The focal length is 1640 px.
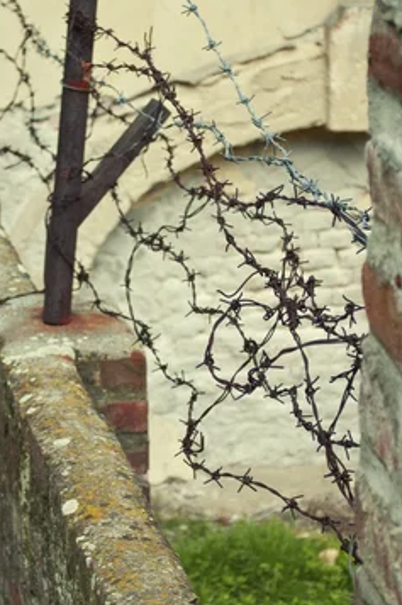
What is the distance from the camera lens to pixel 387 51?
1673 mm

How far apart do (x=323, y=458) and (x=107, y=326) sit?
4634 millimetres

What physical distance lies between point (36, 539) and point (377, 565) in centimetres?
170

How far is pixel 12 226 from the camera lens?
24.5ft

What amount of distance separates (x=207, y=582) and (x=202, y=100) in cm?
224

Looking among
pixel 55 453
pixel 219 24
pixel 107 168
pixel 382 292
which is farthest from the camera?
pixel 219 24

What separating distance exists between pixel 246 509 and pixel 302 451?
1.48ft

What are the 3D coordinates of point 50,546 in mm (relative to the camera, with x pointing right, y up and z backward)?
(-298, -483, -3231)

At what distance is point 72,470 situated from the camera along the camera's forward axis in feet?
10.5

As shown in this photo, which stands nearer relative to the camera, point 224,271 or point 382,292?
point 382,292

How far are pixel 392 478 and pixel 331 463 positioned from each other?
0.97 meters

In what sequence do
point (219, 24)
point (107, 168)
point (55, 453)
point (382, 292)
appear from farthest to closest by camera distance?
point (219, 24) → point (107, 168) → point (55, 453) → point (382, 292)

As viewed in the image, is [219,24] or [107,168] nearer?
[107,168]

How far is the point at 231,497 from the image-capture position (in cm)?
829

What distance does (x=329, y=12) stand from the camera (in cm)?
769

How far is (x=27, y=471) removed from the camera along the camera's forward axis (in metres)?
3.44

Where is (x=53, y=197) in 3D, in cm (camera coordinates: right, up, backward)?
(-36, 25, -396)

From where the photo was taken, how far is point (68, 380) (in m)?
3.65

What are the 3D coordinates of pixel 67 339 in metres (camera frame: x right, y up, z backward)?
(-0.32, -0.09, -3.87)

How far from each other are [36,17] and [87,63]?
3.73 m

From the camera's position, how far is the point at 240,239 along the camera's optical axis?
821 centimetres

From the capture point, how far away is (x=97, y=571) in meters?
2.88

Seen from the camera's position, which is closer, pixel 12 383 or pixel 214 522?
pixel 12 383
